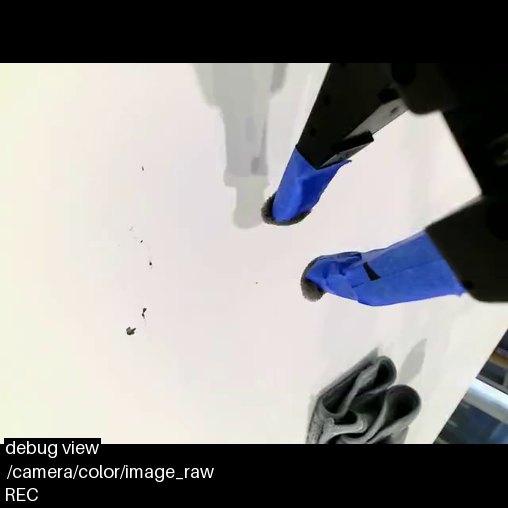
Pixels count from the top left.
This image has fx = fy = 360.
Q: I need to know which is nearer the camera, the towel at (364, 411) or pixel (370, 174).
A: pixel (370, 174)
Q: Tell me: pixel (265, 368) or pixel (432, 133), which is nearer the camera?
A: pixel (265, 368)
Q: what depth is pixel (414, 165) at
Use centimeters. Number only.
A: 25.2
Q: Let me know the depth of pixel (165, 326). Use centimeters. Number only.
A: 15.3
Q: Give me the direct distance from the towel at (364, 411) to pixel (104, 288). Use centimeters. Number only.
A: 27.5
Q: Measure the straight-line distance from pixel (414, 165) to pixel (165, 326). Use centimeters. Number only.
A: 20.3
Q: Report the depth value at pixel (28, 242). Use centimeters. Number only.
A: 10.7
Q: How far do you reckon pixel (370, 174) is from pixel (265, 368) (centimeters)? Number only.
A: 13.3
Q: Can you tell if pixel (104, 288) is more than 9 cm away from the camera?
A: yes
